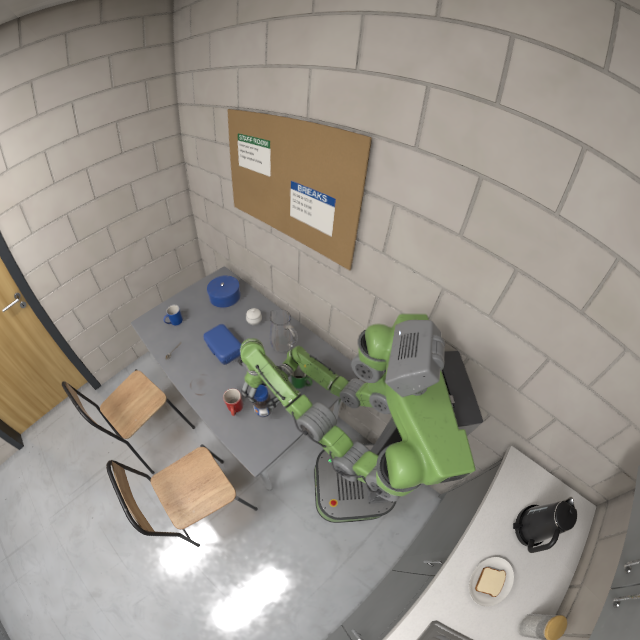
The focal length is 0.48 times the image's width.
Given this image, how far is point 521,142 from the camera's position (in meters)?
0.563

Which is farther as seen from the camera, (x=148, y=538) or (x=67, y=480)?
(x=67, y=480)

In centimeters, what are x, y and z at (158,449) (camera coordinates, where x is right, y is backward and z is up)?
(-112.8, -182.0, -90.4)

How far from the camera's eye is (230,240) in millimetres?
1833

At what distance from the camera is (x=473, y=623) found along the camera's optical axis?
1.963ft

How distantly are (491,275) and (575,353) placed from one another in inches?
14.92

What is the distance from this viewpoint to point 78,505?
1.409m

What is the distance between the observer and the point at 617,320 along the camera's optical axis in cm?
57.8

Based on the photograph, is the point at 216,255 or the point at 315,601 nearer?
the point at 315,601

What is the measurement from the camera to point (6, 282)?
46.73 inches

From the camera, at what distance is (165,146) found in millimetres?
1548

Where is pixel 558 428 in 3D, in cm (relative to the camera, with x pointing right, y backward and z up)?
(91.2, -88.1, -41.5)

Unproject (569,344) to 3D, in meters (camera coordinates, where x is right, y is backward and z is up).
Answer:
(0.768, -0.731, -0.075)

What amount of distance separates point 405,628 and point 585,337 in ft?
3.567

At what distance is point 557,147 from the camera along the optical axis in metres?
0.503

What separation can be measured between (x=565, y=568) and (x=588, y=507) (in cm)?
32.2

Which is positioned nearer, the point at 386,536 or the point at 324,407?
the point at 324,407

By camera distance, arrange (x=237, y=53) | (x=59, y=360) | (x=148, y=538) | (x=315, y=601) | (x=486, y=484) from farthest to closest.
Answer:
(x=59, y=360) > (x=148, y=538) > (x=315, y=601) > (x=486, y=484) > (x=237, y=53)

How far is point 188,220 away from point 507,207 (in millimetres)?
2024

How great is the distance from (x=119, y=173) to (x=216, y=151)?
633 millimetres

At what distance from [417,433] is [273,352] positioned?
1022mm

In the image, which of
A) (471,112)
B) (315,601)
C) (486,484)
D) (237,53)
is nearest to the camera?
(471,112)

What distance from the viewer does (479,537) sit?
2.733ft
